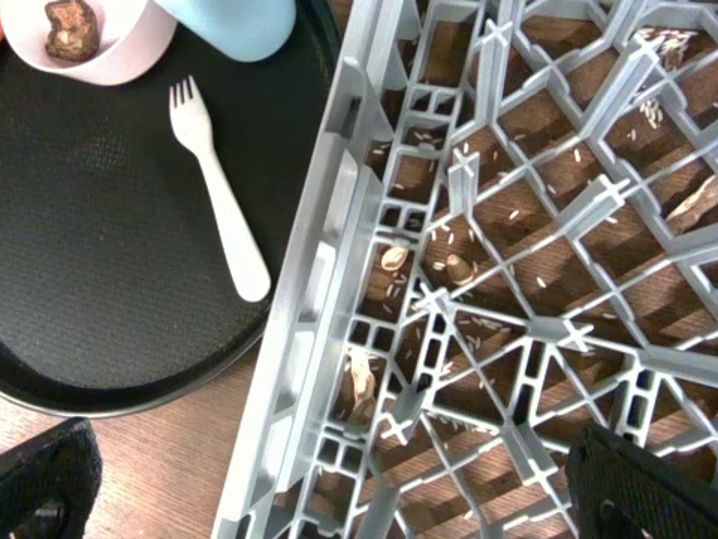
> Which of these is closer to the viewer: the spot at (283,119) or the spot at (640,104)?
The spot at (640,104).
> Can you tell if the spot at (117,71) is more than 17 cm away from the camera? (Y/N)
Y.
> Depth estimate for the spot at (620,147), please.
26.4 cm.
> What depth would a depth sensor at the camera report for the spot at (174,481)?
29.6 cm.
> Distance of the spot at (175,442) from the lens?
29.8 cm.
> how far is it the spot at (620,147) to the spot at (174,481)
32.3 cm.
